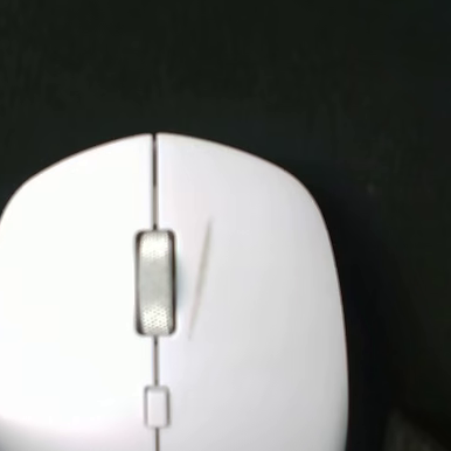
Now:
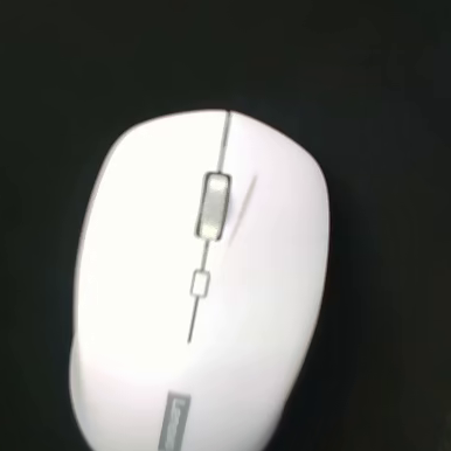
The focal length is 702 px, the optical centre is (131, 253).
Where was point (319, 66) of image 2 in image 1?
[266, 44]
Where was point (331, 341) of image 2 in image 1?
[366, 422]
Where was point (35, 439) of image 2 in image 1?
out of view
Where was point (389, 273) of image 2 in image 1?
[430, 315]
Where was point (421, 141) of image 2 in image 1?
[438, 121]
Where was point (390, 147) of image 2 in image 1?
[395, 139]
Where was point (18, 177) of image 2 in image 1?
out of view
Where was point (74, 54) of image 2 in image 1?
out of view
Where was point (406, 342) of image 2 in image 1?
out of view
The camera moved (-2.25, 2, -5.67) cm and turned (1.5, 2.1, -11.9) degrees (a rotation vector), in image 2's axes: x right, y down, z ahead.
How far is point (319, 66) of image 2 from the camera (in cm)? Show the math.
Same point in image 1: (266, 44)
Lens distortion: small
With the camera's turn undone = (266, 44) rotated by (-1.5, -2.1, 11.9) degrees = (276, 94)
Disparity in x = 276 - 319 = -43 px
Pixels from centre = 276 - 131 = 145 px
Depth = (focal length * move right - pixels from centre * move ahead) / disparity = (702 * (-2.25) - 145 * (-5.67)) / (-43) = (-1579.5 - (-822.15)) / (-43) = -757.35 / (-43) = 17.6 cm
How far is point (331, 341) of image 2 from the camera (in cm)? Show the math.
Same point in image 1: (366, 422)
Lens distortion: small
With the camera's turn undone = (366, 422) rotated by (-1.5, -2.1, 11.9) degrees = (298, 482)
Disparity in y = 482 - 341 = 141 px
Pixels from centre = 482 - 253 = 229 px
Depth = (focal length * move down - pixels from centre * move ahead) / disparity = (702 * 2 - 229 * (-5.67)) / 141 = (1404 - (-1298.43)) / 141 = 2702.43 / 141 = 19.2 cm
